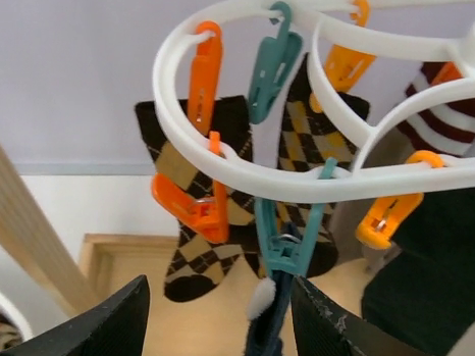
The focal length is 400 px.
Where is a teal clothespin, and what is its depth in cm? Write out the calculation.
Location: (279, 51)
Endpoints: (258, 122), (291, 9)
Apparent size = sqrt((291 - 258)^2 + (122 - 9)^2) = 118 px
Actual size ≈ 7.1 cm
Distance from the camera = focal length * actual size / apparent size = 400 * 7.1 / 118 = 24.1 cm
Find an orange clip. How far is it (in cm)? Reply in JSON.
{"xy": [204, 214], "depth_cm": 20.0}
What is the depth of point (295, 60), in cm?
23.2
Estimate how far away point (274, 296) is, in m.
0.187
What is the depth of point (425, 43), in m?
0.186
